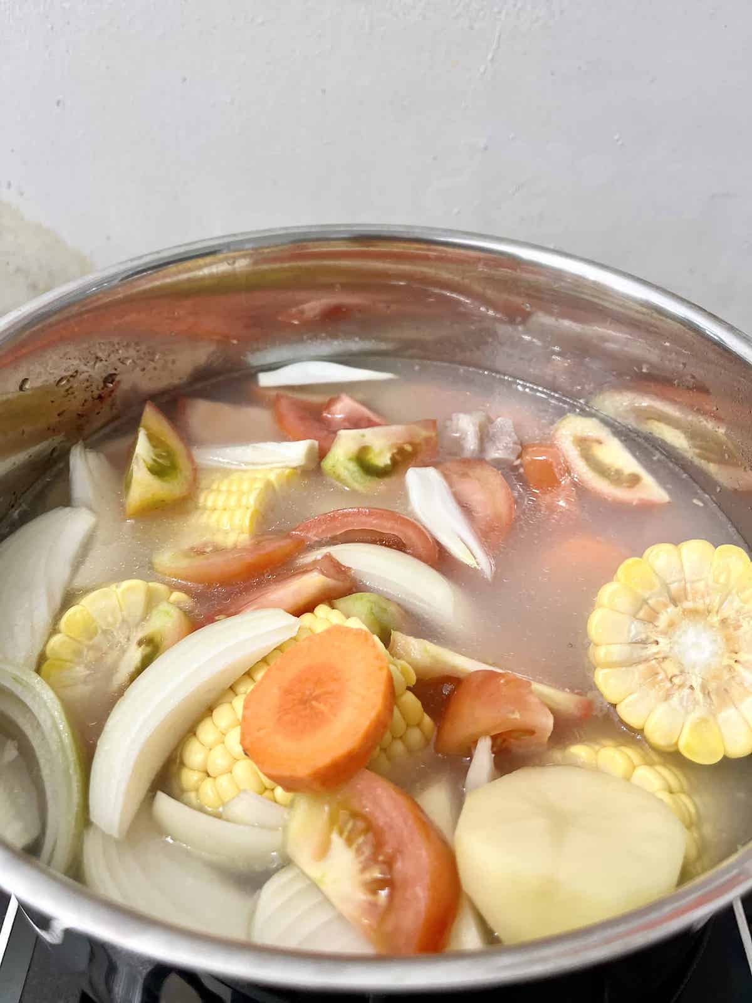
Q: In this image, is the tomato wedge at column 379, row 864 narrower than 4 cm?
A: yes
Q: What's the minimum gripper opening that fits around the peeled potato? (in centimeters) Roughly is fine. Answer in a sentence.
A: It measures about 5 cm.
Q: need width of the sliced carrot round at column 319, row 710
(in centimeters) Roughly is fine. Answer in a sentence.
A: My estimate is 4 cm.
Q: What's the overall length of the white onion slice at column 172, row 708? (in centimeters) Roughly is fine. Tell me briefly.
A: Probably 7 cm.
